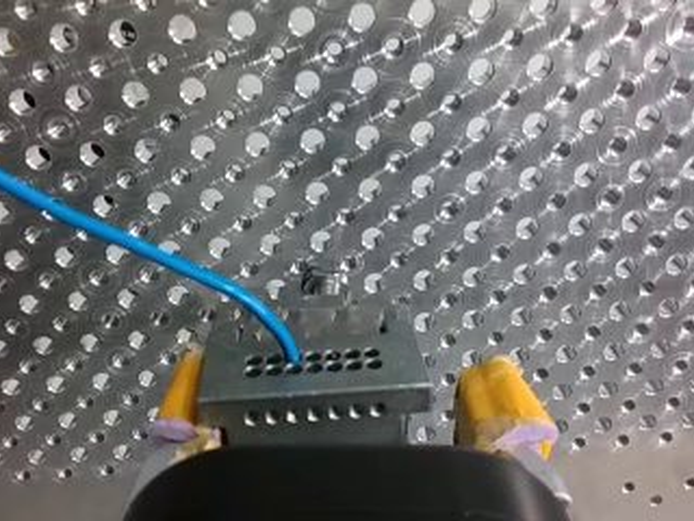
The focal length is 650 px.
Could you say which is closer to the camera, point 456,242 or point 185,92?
point 185,92

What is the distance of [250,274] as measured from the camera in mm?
262

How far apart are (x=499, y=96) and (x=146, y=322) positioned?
0.541 feet

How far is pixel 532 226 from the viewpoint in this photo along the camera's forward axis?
255mm

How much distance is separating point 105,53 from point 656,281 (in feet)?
0.741

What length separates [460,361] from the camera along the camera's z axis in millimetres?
282

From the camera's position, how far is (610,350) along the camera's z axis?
0.925ft

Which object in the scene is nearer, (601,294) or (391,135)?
(391,135)

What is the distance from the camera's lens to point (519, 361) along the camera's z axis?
0.928 ft

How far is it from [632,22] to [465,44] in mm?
56

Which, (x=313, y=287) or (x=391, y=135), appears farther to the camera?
(x=313, y=287)

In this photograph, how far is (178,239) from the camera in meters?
0.254

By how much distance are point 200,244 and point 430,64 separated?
0.358 feet

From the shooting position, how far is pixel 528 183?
0.812 ft

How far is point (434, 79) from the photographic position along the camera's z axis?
23.0 cm

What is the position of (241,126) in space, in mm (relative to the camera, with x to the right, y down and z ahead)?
(-38, -48, 236)

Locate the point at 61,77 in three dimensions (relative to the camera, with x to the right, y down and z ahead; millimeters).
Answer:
(-98, -63, 227)

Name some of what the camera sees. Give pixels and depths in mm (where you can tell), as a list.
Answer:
- small metal block (313, 376)
- perforated table (582, 163): 245 mm
- blue cable (76, 213)
